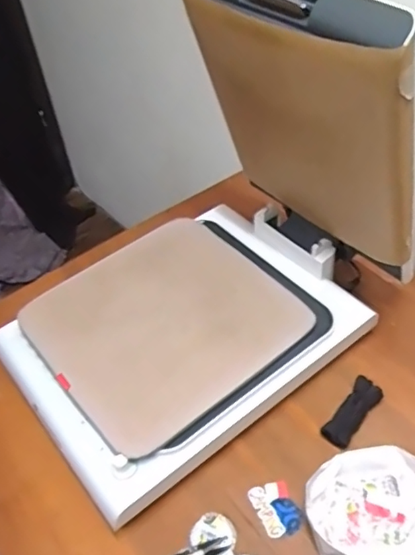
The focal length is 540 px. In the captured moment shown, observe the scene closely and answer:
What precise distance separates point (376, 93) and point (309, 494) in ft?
1.805

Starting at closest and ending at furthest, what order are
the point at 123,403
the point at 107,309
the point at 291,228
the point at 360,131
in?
the point at 360,131 < the point at 123,403 < the point at 107,309 < the point at 291,228

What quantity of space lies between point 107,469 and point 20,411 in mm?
280

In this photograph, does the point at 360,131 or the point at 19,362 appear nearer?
the point at 360,131

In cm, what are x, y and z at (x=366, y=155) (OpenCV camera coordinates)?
(22.8, -17.4, 76.8)

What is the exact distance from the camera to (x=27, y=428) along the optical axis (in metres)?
0.954

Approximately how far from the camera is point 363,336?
973 mm

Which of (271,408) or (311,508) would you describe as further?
(271,408)

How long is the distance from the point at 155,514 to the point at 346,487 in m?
0.288

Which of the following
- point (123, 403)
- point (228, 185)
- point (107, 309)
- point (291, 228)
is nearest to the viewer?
point (123, 403)

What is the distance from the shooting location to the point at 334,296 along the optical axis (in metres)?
0.973

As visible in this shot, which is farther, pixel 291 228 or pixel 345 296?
pixel 291 228

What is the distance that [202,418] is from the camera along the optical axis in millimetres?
800

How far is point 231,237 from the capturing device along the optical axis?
44.13 inches

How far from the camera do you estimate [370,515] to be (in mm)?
763

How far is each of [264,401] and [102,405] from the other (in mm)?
252

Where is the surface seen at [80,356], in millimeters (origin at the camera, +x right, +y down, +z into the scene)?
(-208, 129, 883)

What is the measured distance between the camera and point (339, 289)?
984 mm

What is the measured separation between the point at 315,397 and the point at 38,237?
1861 millimetres

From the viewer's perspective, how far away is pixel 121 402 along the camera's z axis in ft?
2.708

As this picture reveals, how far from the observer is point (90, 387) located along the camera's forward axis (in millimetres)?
850

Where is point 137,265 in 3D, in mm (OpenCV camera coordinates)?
(-131, -22, 1025)

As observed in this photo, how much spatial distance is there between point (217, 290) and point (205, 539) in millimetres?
422
